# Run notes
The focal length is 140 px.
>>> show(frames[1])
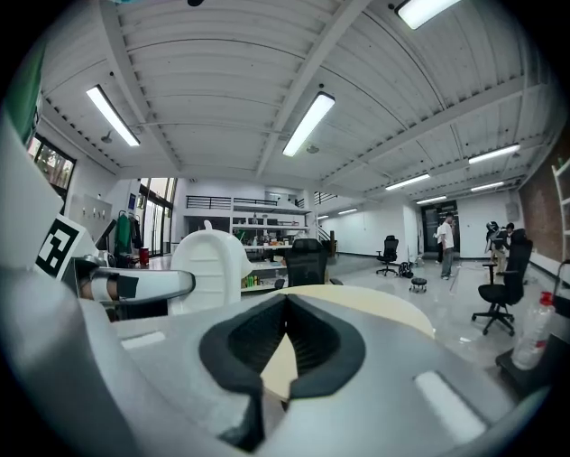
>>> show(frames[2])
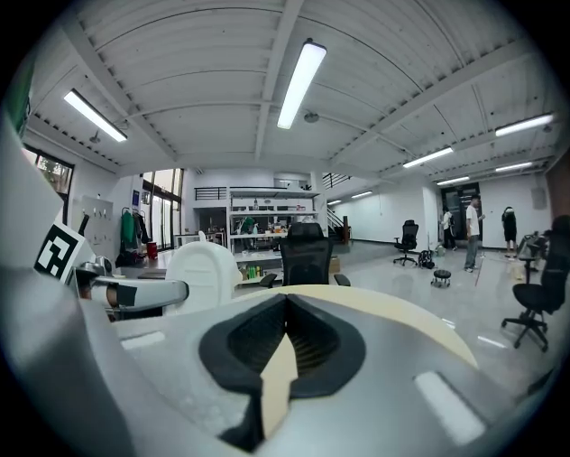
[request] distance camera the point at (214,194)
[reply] Approximately 19.8 ft.
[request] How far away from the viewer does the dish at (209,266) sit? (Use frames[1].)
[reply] Approximately 0.5 ft.
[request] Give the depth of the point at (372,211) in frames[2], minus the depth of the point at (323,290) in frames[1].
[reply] 12.7 ft.
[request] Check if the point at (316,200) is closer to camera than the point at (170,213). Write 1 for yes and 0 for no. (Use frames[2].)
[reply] 1
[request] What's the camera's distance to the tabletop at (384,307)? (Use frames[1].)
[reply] Approximately 2.0 ft.
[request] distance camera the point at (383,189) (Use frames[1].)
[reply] Approximately 12.3 ft.
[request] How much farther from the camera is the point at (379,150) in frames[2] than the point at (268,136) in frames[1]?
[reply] 1.6 ft.
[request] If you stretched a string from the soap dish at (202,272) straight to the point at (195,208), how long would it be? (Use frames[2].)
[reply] Approximately 23.5 ft.
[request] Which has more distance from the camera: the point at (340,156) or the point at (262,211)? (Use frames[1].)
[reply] The point at (262,211).
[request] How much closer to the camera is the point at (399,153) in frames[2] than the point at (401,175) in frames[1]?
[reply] 1.6 ft.
